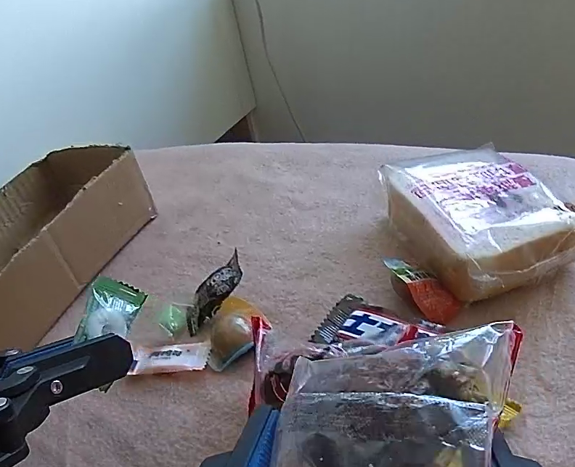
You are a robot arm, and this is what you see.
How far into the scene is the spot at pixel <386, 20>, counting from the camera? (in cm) 67.4
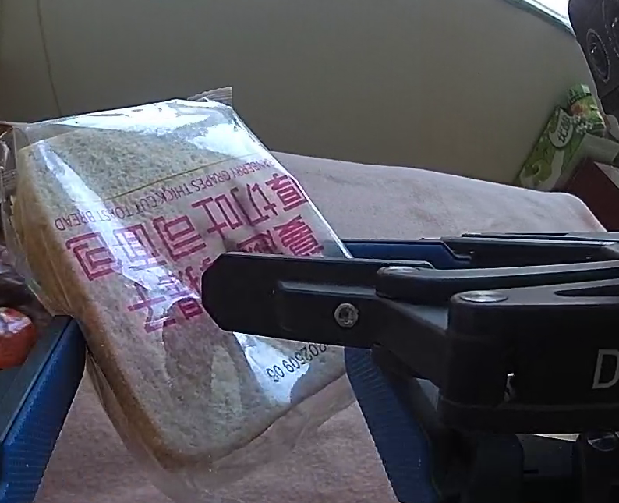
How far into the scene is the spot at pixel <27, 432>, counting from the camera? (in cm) 7.2
